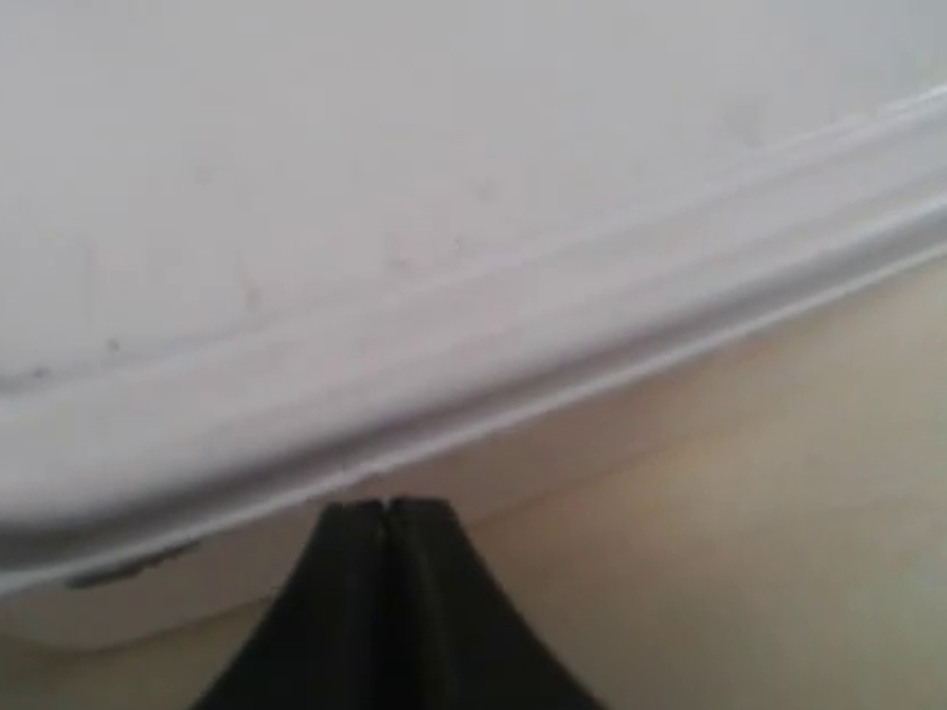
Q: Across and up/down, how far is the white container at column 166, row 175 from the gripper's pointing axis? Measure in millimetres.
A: Left by 23 mm; up by 43 mm.
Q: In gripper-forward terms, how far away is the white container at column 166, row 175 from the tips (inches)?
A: 0.3 in.
